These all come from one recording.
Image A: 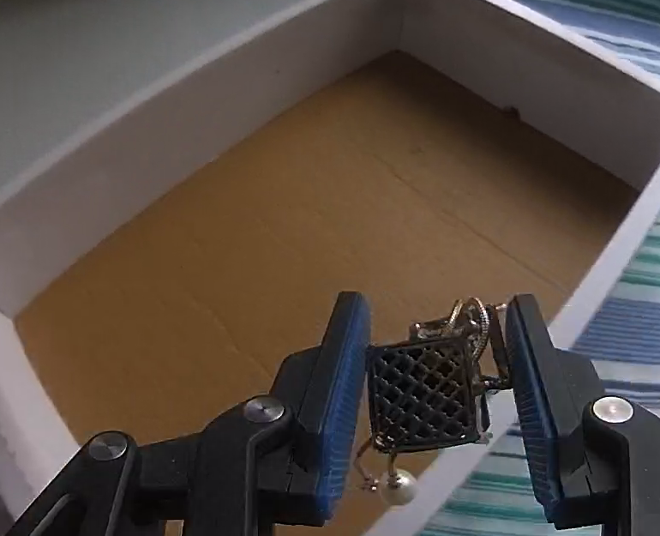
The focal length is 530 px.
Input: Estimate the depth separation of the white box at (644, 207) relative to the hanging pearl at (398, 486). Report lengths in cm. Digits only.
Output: 13.0
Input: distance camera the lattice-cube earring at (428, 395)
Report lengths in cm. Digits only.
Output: 11.7
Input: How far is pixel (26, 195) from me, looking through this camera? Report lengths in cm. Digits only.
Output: 31.0
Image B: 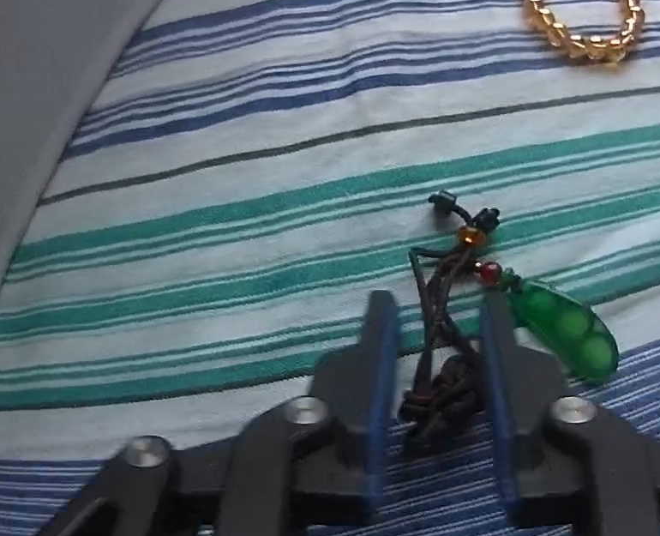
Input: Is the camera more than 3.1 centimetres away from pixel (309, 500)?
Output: yes
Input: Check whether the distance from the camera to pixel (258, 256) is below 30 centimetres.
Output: yes
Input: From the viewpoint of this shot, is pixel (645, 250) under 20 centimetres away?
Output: yes
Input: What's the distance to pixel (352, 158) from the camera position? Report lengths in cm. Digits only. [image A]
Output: 42.2
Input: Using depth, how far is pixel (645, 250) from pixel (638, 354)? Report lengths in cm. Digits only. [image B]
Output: 3.0
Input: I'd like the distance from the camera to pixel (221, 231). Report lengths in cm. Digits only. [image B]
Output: 14.1
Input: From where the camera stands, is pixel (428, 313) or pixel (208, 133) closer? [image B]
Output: pixel (428, 313)
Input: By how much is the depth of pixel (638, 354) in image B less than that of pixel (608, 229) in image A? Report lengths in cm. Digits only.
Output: 24.9
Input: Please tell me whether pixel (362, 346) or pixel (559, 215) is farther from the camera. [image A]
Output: pixel (559, 215)
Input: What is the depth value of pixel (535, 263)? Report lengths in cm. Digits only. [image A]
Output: 36.0
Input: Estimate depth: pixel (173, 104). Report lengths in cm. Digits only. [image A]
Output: 35.8
